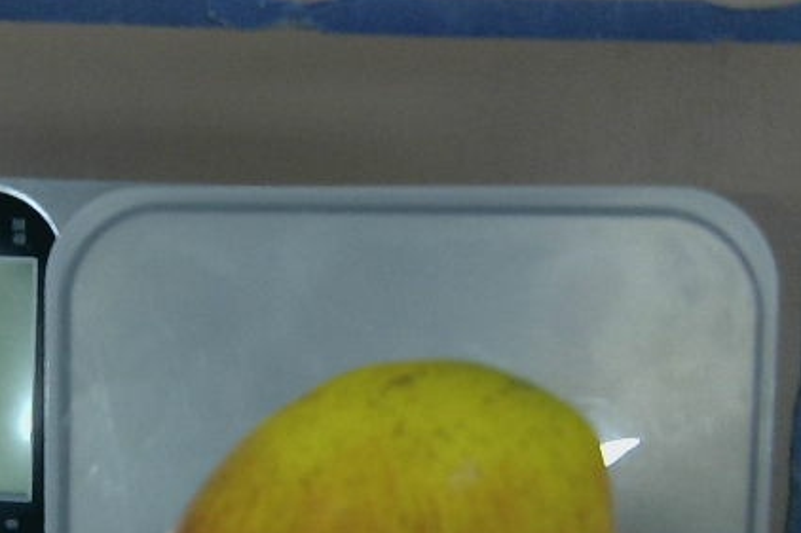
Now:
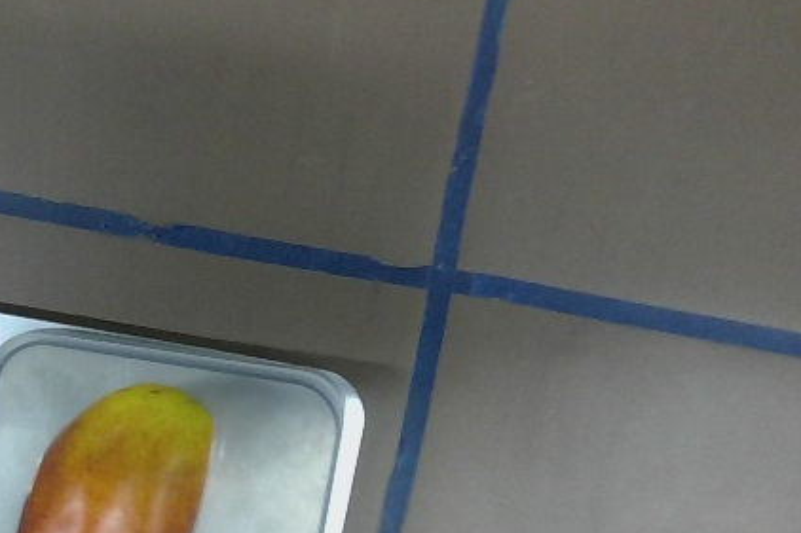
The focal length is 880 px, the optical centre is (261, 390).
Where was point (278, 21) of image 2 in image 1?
out of view
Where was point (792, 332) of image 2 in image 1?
out of view
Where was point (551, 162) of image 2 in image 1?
out of view
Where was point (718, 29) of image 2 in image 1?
out of view
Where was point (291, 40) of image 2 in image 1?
out of view
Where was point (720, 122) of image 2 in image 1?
out of view
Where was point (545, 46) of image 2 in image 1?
out of view
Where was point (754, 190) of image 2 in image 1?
out of view
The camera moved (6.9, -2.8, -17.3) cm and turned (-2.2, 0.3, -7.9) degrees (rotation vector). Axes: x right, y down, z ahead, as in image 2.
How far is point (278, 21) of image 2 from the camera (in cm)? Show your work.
Same point in image 1: out of view, so can't triangulate
Depth by eye ≈ 36.8 cm
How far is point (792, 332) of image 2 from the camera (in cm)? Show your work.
Same point in image 1: out of view, so can't triangulate
Depth by eye ≈ 36.9 cm
